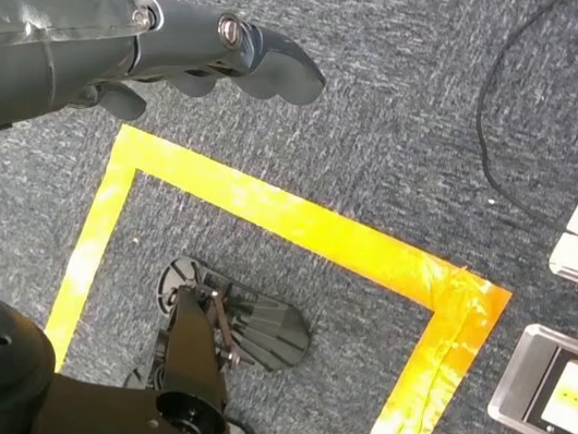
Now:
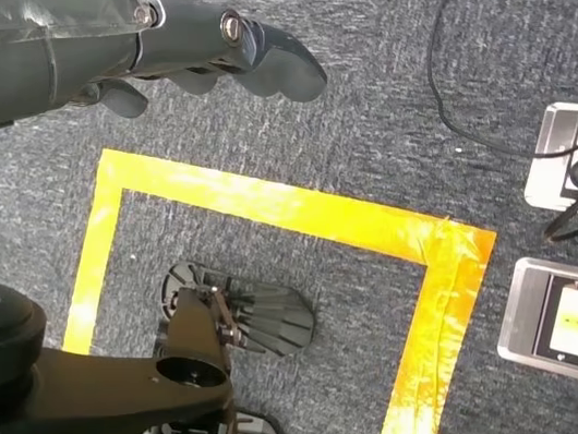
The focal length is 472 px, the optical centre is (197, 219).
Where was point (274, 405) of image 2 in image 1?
[253, 415]
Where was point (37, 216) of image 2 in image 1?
[44, 179]
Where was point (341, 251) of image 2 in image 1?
[350, 279]
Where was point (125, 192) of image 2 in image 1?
[139, 173]
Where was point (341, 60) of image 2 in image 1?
[388, 83]
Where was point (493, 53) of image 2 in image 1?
[549, 108]
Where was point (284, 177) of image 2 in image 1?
[305, 192]
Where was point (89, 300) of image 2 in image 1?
[85, 276]
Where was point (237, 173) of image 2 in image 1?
[257, 178]
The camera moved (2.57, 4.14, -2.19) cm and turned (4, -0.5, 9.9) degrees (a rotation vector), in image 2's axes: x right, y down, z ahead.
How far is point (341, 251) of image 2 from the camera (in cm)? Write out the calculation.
Same point in image 1: (350, 279)
Lens distortion: small
Without the rotation = (350, 279) rotated by (-4, 0.5, -9.9) degrees = (367, 285)
Parallax in y = 285 - 251 = 34 px
Pixels from centre = 285 - 219 = 66 px
Depth = (focal length * move down - pixels from centre * move ahead) / parallax = (472 * 4.14 - 66 * (-2.19)) / 34 = (1954.08 - (-144.54)) / 34 = 2098.62 / 34 = 61.7 cm
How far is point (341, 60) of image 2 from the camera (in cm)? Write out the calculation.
Same point in image 1: (388, 83)
Lens distortion: small
Without the rotation = (388, 83) rotated by (-4, 0.5, -9.9) degrees = (366, 87)
Parallax in y = 87 - 60 = 27 px
Pixels from centre = 87 - 219 = -132 px
Depth = (focal length * move down - pixels from centre * move ahead) / parallax = (472 * 4.14 - (-132) * (-2.19)) / 27 = (1954.08 - 289.08) / 27 = 1665 / 27 = 61.7 cm
